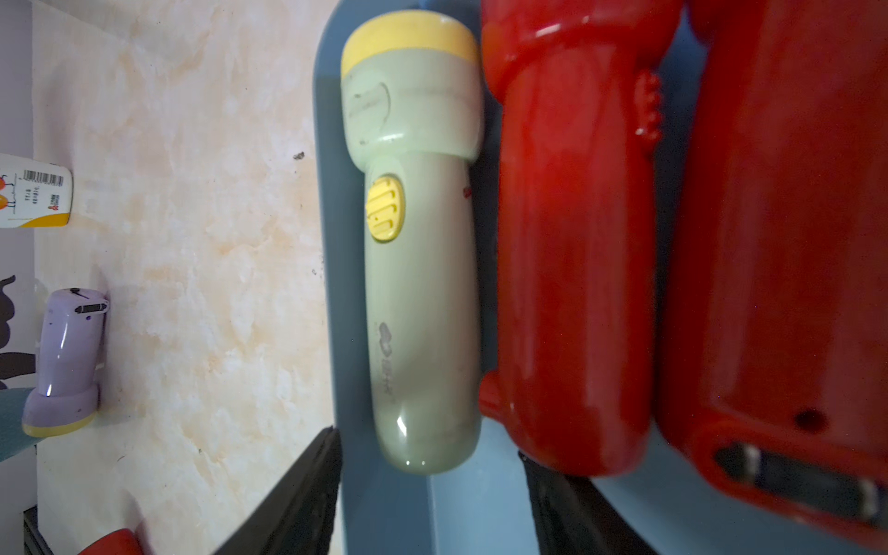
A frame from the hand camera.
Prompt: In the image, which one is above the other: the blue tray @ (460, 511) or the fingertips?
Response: the fingertips

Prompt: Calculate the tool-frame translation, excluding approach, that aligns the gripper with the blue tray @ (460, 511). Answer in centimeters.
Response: 1.1 centimeters to the right, 5.1 centimeters down

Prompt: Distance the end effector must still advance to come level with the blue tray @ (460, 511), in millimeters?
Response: 9 millimeters

